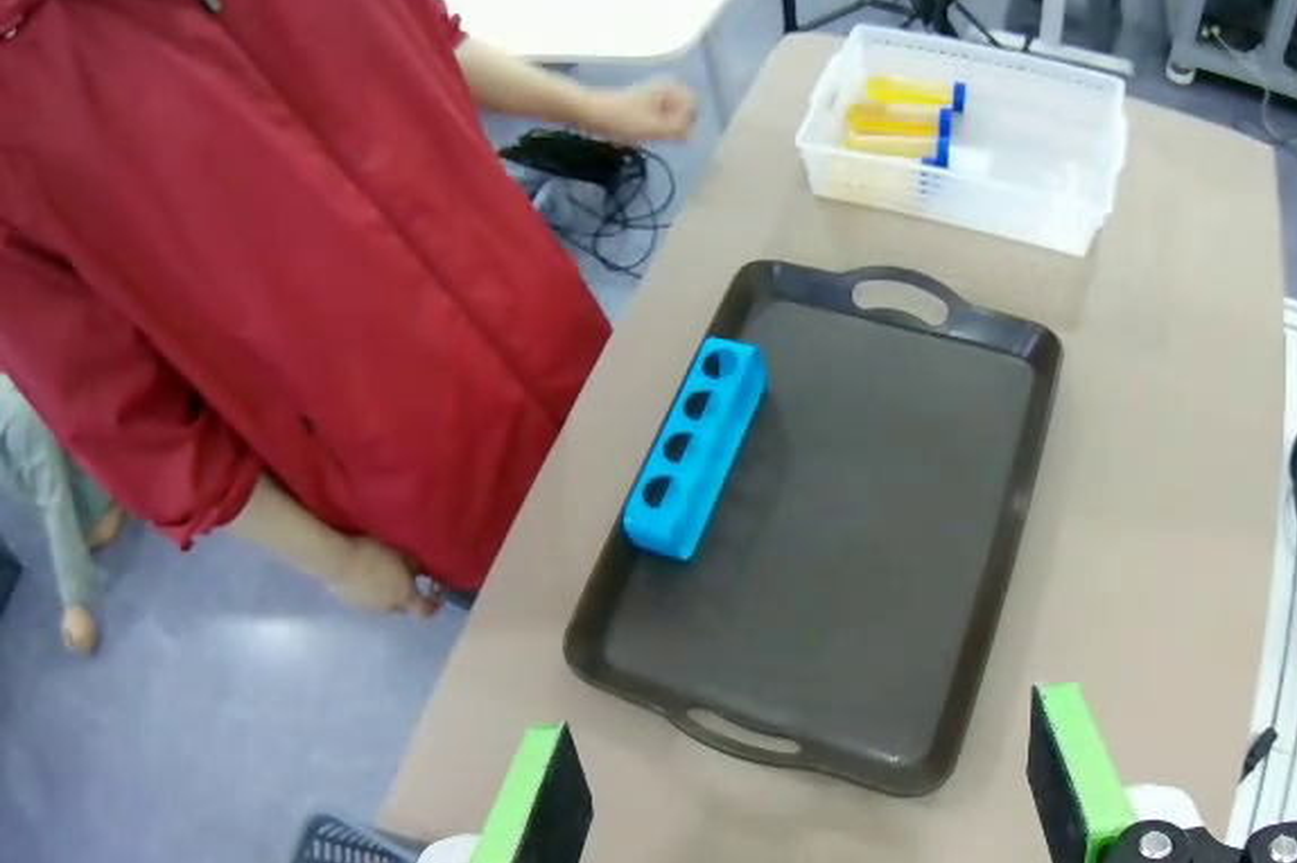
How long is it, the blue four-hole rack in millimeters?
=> 176
